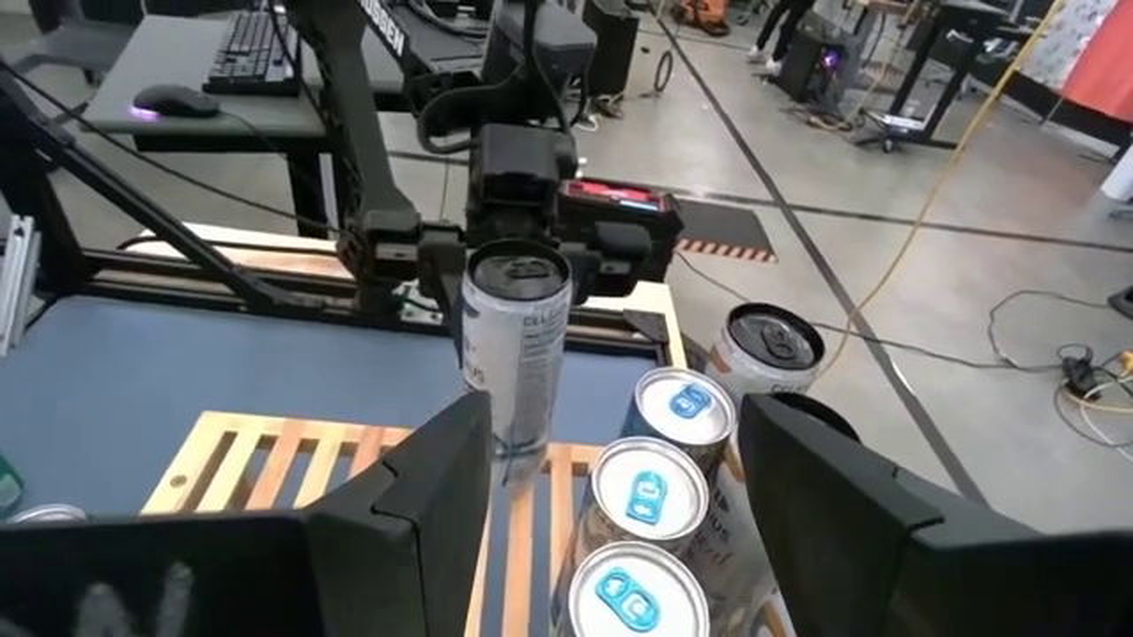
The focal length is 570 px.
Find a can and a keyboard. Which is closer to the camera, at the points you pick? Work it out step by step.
Can: pixel (517, 289), depth ≈ 29.6 cm
Keyboard: pixel (254, 71), depth ≈ 104.2 cm
Compare the depths: 29.6 < 104.2
Answer: can
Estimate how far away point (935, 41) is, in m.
4.00
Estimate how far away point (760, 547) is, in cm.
26.0
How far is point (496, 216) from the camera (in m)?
0.37
